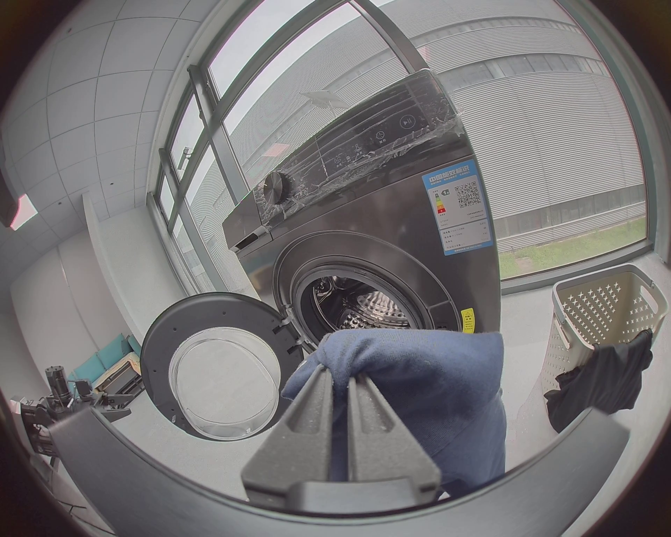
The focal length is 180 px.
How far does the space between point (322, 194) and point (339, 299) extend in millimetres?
524

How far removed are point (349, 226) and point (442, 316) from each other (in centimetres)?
21.4

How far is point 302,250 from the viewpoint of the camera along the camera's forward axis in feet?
1.170

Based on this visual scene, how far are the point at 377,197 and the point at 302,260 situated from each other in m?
0.204

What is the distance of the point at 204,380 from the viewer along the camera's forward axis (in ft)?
1.152

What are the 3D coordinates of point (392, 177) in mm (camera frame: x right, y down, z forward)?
(73, -117, 212)

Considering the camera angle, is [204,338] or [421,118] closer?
[421,118]

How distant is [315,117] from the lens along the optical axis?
2.957 ft

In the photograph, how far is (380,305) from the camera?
26.50 inches

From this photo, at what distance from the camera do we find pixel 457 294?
9.35 inches

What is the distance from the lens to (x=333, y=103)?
0.814 meters

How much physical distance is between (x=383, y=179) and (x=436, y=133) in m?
0.087

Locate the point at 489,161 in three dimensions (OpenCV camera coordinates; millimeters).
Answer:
(732, -510, 621)

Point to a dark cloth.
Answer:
(600, 386)

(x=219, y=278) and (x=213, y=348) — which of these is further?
(x=219, y=278)

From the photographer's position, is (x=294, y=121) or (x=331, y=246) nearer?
(x=331, y=246)

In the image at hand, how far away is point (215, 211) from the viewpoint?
1.768m

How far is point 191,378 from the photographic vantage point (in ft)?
1.092
